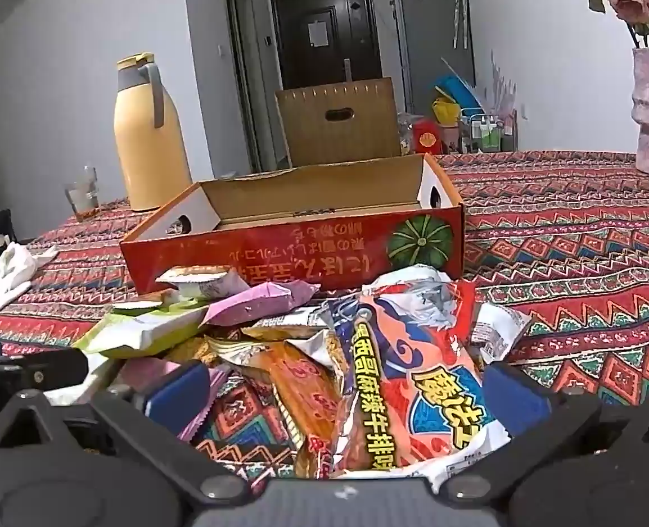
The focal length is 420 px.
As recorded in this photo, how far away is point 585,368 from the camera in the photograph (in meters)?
0.229

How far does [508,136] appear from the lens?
1974 millimetres

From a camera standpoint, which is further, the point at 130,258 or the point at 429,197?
the point at 429,197

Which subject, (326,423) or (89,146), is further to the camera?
(89,146)

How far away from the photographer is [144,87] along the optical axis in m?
0.694

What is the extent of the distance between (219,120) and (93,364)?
123.24 inches

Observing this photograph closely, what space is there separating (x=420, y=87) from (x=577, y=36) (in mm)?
1948

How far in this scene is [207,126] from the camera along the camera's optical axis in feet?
9.466

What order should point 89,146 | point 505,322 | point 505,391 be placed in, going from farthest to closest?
point 89,146 > point 505,322 > point 505,391

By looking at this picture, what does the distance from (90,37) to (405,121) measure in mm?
2547

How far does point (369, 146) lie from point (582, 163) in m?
0.767

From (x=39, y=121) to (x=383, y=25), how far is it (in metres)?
3.775

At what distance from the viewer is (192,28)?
2.571 metres

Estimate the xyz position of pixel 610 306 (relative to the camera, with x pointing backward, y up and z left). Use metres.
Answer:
(-0.281, -0.035, -0.231)

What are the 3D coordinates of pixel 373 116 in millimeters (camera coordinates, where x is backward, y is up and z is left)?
(-1317, 485, -157)

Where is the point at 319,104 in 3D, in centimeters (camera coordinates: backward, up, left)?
(-130.7, 52.3, 2.2)

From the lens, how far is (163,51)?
2.596 metres

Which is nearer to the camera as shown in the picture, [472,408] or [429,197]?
[472,408]

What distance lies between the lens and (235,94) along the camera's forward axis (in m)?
3.431

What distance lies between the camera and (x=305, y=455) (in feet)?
0.600

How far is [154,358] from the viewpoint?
263 millimetres

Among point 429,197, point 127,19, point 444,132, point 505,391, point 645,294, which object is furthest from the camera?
point 127,19

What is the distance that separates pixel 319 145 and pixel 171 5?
2.137m
